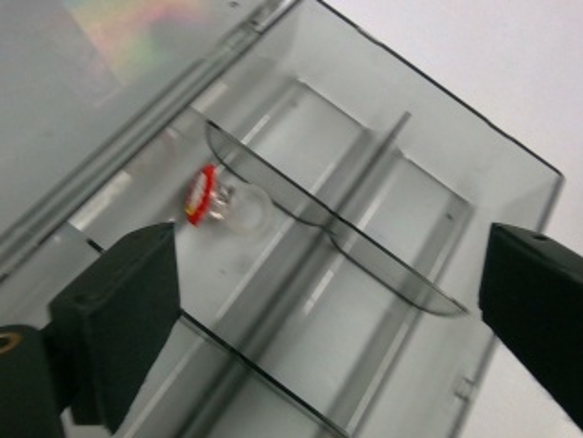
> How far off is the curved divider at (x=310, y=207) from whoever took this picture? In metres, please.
about 0.153 m
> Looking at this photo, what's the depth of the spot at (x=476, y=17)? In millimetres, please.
about 234 mm
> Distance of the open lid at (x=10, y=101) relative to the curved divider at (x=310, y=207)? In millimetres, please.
about 128 mm
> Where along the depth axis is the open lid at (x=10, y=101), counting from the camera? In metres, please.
about 0.159 m
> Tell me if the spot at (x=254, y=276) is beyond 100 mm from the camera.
yep
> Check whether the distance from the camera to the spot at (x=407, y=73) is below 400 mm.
yep
